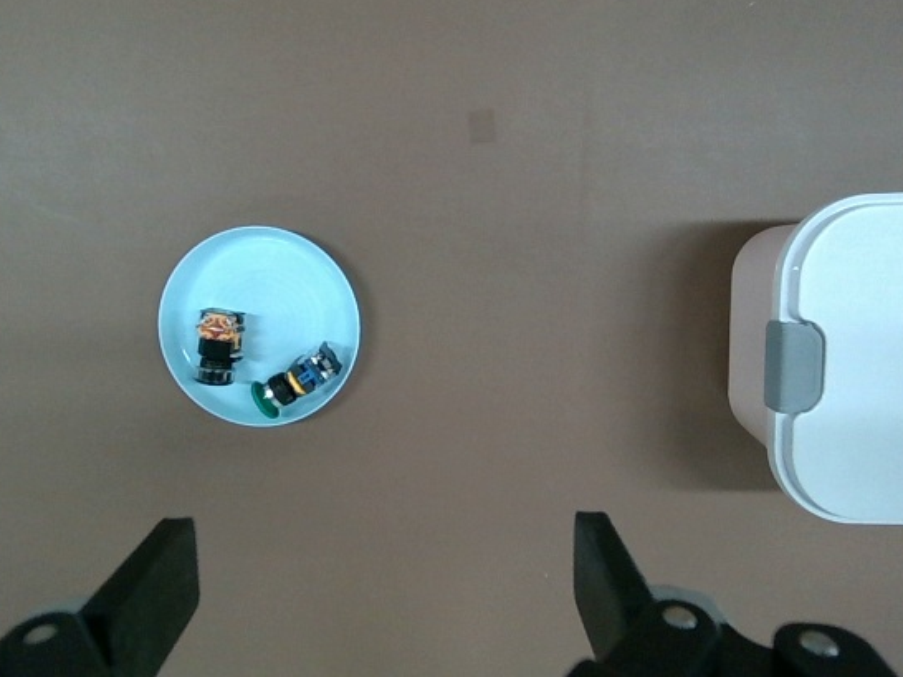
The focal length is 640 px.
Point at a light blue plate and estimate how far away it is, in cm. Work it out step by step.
Location: (253, 267)
Opposite edges: (159, 327), (361, 327)
Size in pixels = 361 - 159 = 202 px
Actual size: about 18.6 cm
Distance from the camera = focal length * actual size / size in pixels = 640 * 18.6 / 202 = 58.9 cm
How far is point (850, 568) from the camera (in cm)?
61.3
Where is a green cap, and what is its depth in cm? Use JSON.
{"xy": [265, 401], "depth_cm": 58.3}
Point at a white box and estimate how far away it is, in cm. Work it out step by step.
Location: (874, 379)
Opposite edges: (841, 201), (841, 522)
Size in pixels = 522 - 201 = 321 px
Actual size: about 22.8 cm
Distance from the camera = focal length * actual size / size in pixels = 640 * 22.8 / 321 = 45.5 cm
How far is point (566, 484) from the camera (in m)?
0.61
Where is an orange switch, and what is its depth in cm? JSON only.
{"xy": [222, 348], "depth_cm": 57.5}
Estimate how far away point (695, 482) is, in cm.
60.8
